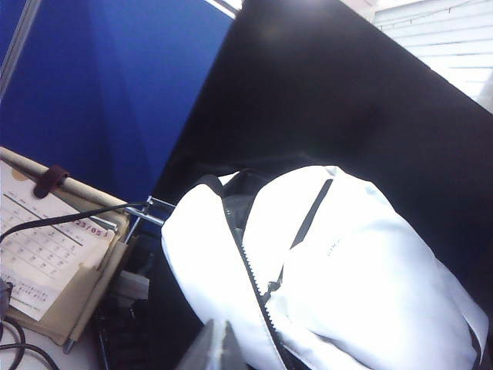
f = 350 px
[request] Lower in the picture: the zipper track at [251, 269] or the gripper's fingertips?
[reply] The gripper's fingertips.
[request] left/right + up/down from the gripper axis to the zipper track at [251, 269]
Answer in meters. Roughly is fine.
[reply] Right by 0.01 meters, down by 0.14 meters.
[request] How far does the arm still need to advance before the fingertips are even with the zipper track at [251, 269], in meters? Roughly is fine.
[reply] Approximately 0.17 meters.
